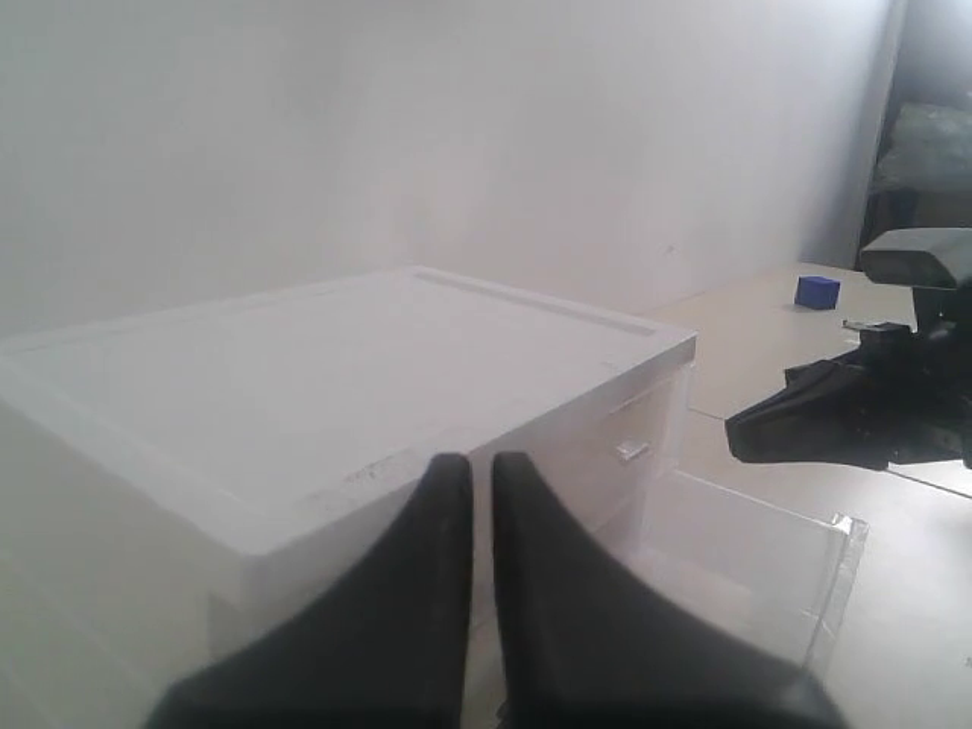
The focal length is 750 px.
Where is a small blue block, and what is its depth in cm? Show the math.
Position in the image: (819, 290)
Edges: (796, 290), (838, 296)
Apparent size = sqrt((838 - 796)**2 + (296 - 290)**2) = 42 px
Actual size ~ 7.9 cm
Depth = focal length * actual size / apparent size = 750 * 7.9 / 42 = 141.1 cm
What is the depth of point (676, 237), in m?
1.302
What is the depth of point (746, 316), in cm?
136.7
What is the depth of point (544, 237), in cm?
98.3
